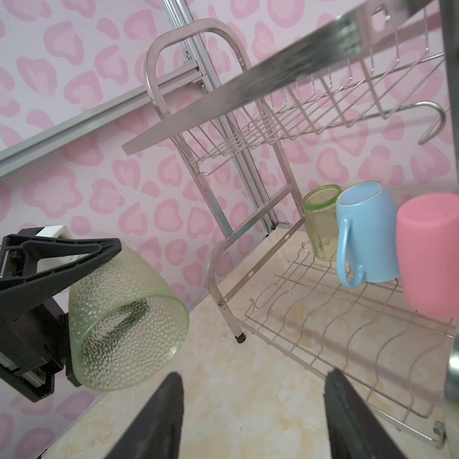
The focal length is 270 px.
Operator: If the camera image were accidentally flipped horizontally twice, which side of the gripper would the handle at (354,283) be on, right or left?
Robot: right
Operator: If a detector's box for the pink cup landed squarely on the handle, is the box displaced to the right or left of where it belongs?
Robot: left
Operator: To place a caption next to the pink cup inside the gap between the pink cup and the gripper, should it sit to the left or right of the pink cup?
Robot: left
